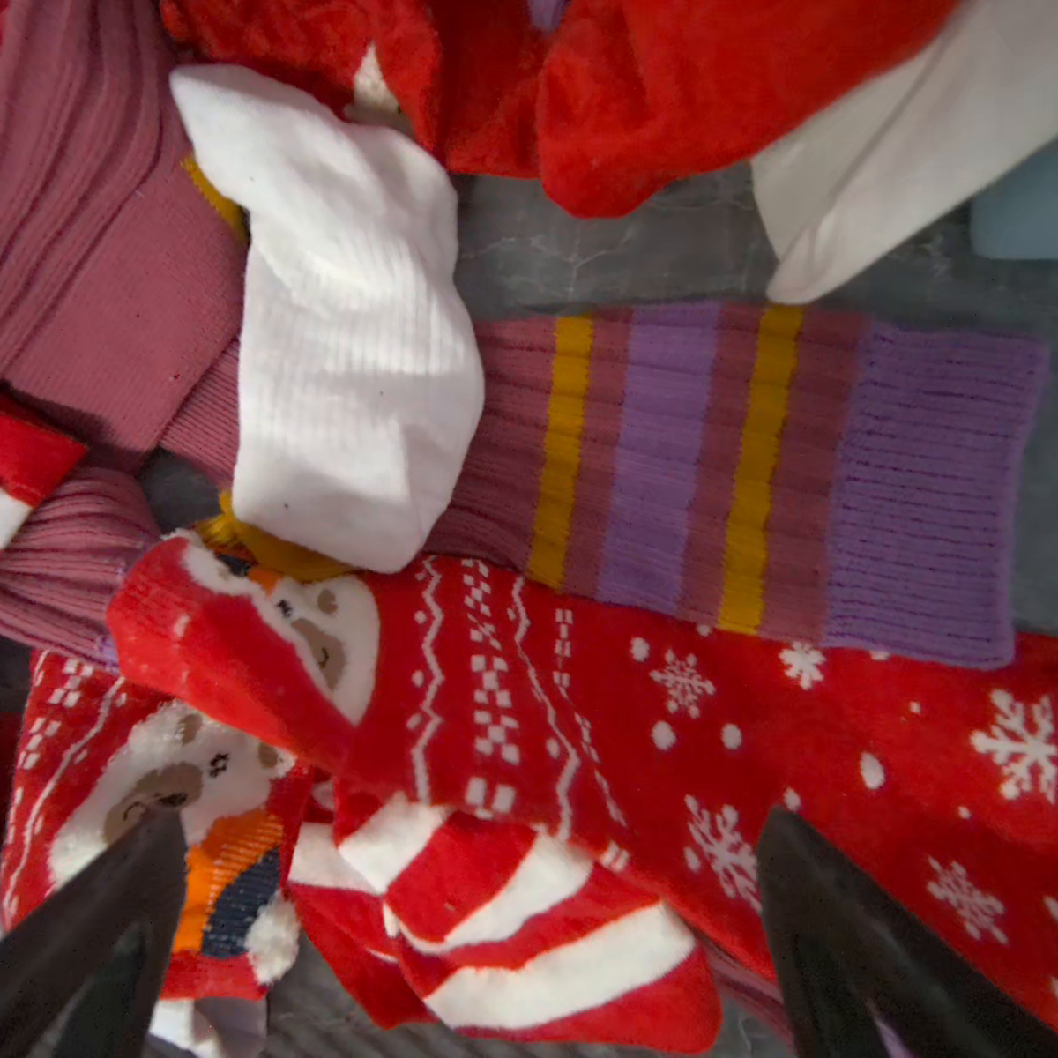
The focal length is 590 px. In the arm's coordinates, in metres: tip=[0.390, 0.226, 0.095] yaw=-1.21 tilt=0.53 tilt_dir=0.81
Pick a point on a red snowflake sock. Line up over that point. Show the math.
Red snowflake sock: at (622, 729)
Spot straight below the gripper: (480, 823)
Gap right in the image ≈ 0.024 m
Gap up in the image ≈ 0.002 m
Image right, in the arm's axes = (cos(yaw), sin(yaw)) = (cos(-1.21), sin(-1.21)) = (0.353, -0.936)
Image up, in the arm's axes = (-sin(yaw), cos(yaw)) = (0.936, 0.353)
Move = gap right × image right + gap up × image up = 0.024 × (0.353, -0.936) + 0.002 × (0.936, 0.353) = (0.010, -0.022) m
Goal = tip + move = (0.390, 0.226) + (0.010, -0.022) = (0.400, 0.204) m
Length of the move = √(0.010² + (-0.022)²) = 0.024 m
Lined up before moving (within 0.02 m)? 0.024 ≥ 0.02, so no
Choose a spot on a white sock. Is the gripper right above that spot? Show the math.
White sock: at (363, 376)
Spot straight below the gripper: (480, 823)
Gap right in the image ≈ -0.039 m
Gap up in the image ≈ 0.083 m
Image right, in the arm's axes = (cos(yaw), sin(yaw)) = (cos(-1.21), sin(-1.21)) = (0.353, -0.936)
Image up, in the arm's axes = (-sin(yaw), cos(yaw)) = (0.936, 0.353)
Move = gap right × image right + gap up × image up = -0.039 × (0.353, -0.936) + 0.083 × (0.936, 0.353) = (0.064, 0.066) m
Goal = tip + move = (0.390, 0.226) + (0.064, 0.066) = (0.454, 0.292) m
Length of the move = √(0.064² + 0.066²) = 0.092 m
Lined up (within 0.02 m)? 0.092 ≥ 0.02, so no
